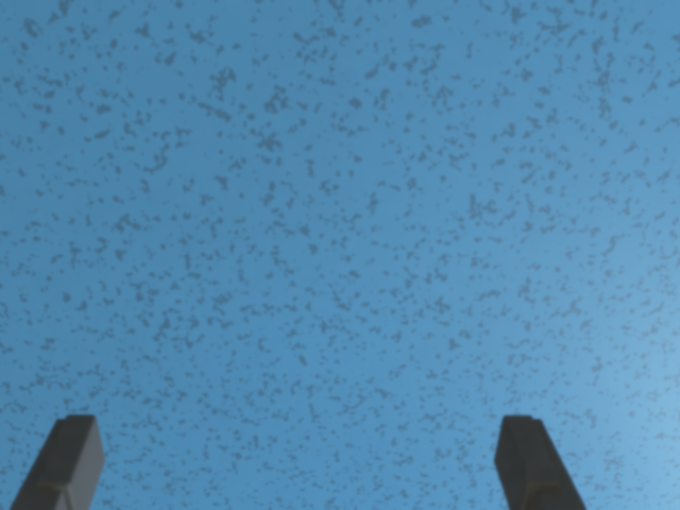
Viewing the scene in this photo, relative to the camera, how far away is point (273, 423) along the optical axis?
8.71 inches

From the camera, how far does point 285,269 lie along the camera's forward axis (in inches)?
7.62

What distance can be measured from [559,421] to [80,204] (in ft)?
0.558

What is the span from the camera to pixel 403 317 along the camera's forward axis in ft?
0.672

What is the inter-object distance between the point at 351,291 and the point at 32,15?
111 millimetres

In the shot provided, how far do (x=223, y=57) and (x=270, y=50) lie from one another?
0.46 inches

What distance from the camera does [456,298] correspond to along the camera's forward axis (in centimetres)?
20.3

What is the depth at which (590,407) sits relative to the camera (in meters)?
0.228

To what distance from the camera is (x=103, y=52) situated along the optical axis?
161mm

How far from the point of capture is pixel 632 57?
17.2 cm

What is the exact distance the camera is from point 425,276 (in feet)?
0.651

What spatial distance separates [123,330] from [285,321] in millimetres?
49

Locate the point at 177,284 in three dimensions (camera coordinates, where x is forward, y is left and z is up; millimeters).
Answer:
(193, 48, -9)

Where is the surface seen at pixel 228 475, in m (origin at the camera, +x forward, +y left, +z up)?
(0.231, 0.039, -0.077)

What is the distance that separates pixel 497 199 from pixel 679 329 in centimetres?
7.9

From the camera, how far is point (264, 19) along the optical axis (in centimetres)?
16.0

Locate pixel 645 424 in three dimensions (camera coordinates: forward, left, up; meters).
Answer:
(0.234, -0.106, -0.059)
